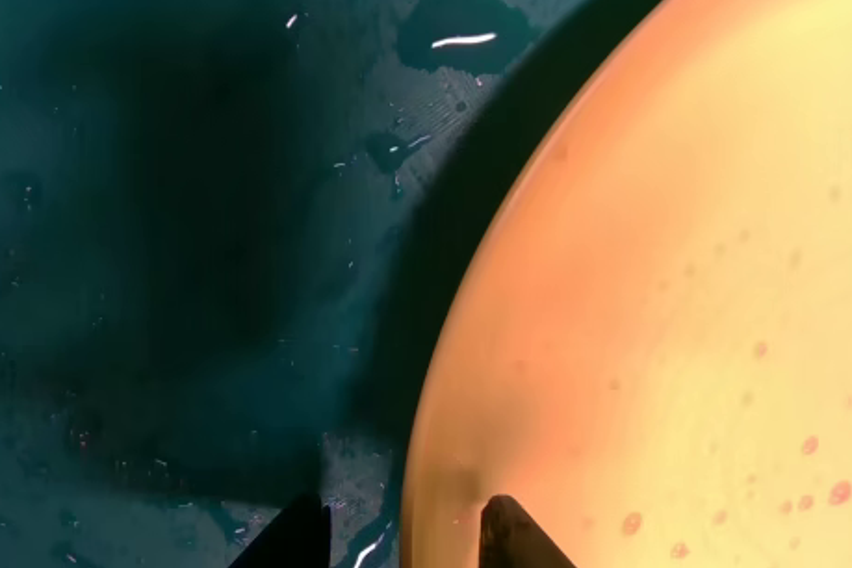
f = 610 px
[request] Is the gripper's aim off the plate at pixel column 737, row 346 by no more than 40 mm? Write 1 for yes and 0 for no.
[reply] 0
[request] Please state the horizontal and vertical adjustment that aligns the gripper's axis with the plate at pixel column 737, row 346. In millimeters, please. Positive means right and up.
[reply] 58, 21
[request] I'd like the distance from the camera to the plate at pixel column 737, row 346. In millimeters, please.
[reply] 104
